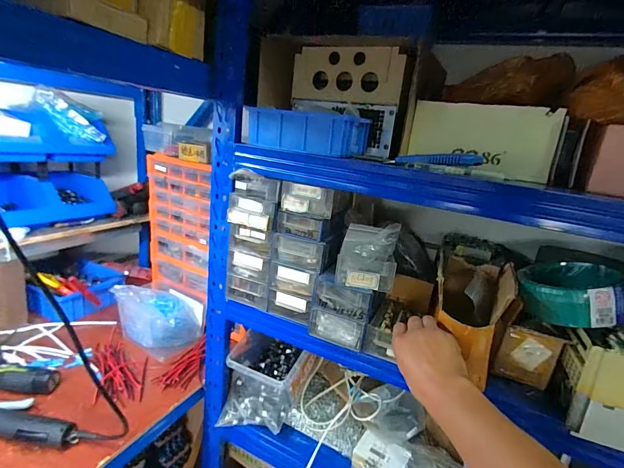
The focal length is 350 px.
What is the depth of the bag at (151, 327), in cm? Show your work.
Edges: (119, 322), (201, 322)
True size ≈ 20.8 cm
Size in pixels = 201 - 119 = 82 px
Distance from the camera = focal length · true size / size in pixels = 350 · 20.8 / 82 = 88.8 cm
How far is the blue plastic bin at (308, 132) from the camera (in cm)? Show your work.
Edges: (247, 127), (367, 138)
True size ≈ 21.6 cm
Size in pixels = √((367 - 247)² + (138 - 127)²) = 121 px
Distance from the camera = focal length · true size / size in pixels = 350 · 21.6 / 121 = 62.5 cm
